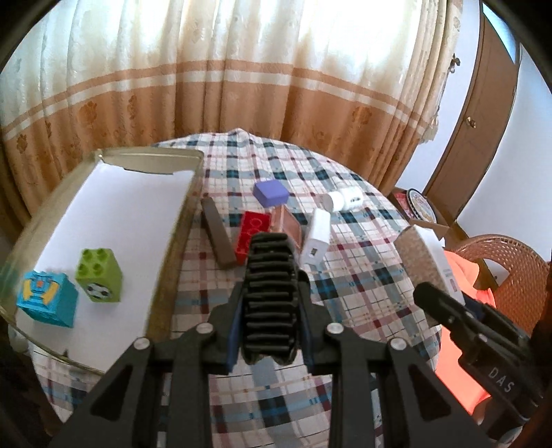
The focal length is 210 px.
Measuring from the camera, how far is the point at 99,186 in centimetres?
23.0

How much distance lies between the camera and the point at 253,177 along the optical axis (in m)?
0.331

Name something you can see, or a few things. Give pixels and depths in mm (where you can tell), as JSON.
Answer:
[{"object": "green toy block", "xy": [98, 275], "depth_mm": 120}, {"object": "red block", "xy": [250, 234]}, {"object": "black ribbed clip", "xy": [271, 296], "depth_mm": 95}, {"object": "purple cube", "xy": [271, 193], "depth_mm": 278}, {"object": "blue toy block", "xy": [47, 297]}, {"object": "round table", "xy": [363, 292], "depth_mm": 210}]

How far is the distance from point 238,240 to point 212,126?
0.482 m

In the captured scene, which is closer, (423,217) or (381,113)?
(381,113)

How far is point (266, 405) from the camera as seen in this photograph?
0.122 meters

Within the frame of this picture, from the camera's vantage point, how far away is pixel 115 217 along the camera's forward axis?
0.209 m

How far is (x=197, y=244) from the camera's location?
0.222 meters

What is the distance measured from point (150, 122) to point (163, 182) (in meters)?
0.423

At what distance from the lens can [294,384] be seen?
0.449 feet

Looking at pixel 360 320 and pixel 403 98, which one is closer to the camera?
pixel 360 320

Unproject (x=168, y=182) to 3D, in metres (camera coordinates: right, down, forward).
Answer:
(-0.147, -0.078, 0.273)

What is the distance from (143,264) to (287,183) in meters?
0.246

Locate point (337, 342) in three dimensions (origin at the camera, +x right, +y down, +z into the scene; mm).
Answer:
(25, 40, 69)

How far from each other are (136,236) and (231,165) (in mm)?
204

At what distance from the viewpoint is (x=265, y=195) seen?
0.898 ft

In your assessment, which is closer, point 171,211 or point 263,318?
point 263,318

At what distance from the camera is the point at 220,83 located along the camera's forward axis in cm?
44.8
